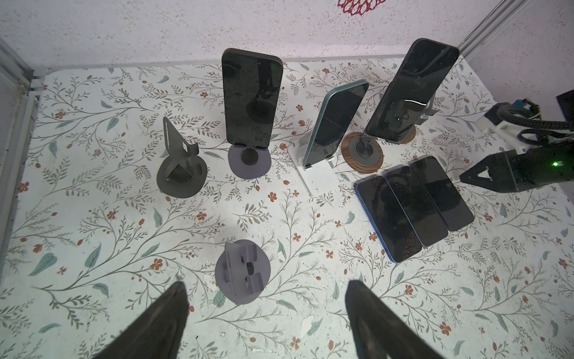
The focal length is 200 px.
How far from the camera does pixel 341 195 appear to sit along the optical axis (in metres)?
0.392

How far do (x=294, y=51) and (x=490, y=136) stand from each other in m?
0.551

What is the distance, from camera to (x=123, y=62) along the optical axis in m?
0.452

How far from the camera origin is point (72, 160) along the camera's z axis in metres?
0.342

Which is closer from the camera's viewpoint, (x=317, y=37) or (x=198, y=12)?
(x=198, y=12)

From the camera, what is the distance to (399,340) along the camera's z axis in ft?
0.205

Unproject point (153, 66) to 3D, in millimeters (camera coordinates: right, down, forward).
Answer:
(-256, -229, 443)

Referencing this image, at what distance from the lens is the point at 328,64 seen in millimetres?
531

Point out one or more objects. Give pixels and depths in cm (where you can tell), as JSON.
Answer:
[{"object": "white folding stand", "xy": [317, 173], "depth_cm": 39.4}, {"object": "teal-rimmed phone", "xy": [335, 124], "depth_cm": 30.1}, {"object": "black slab phone", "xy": [252, 99], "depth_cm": 26.5}, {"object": "grey disc-foot stand", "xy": [248, 161], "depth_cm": 38.5}, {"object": "tall dark glossy phone", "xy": [410, 90], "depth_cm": 32.3}, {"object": "small green light", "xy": [556, 163]}]

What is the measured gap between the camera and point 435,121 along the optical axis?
512 millimetres

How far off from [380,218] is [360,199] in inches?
1.81

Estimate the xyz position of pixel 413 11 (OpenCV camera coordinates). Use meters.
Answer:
(0.380, -0.409, 0.527)

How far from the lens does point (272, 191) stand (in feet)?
1.227

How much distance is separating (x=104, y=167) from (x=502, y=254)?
0.762 metres

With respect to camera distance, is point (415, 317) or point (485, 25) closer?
point (415, 317)

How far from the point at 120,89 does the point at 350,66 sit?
0.550 meters

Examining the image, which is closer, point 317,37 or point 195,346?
point 195,346

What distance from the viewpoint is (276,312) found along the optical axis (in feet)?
0.993
